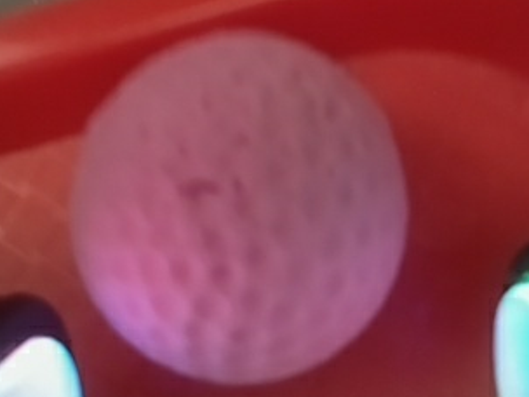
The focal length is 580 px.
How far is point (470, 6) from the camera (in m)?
0.084
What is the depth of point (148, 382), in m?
0.082
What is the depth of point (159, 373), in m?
0.083
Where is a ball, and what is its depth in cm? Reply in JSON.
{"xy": [239, 202], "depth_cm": 5.4}
